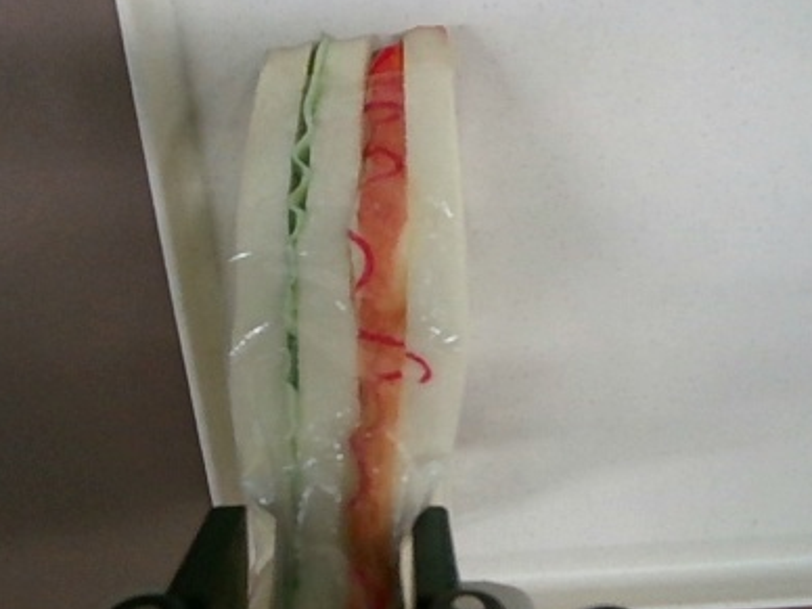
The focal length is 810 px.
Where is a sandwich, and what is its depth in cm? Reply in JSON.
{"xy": [348, 331], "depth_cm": 16.9}
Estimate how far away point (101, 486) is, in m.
0.257
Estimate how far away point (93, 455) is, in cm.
25.3
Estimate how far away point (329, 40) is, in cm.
20.7
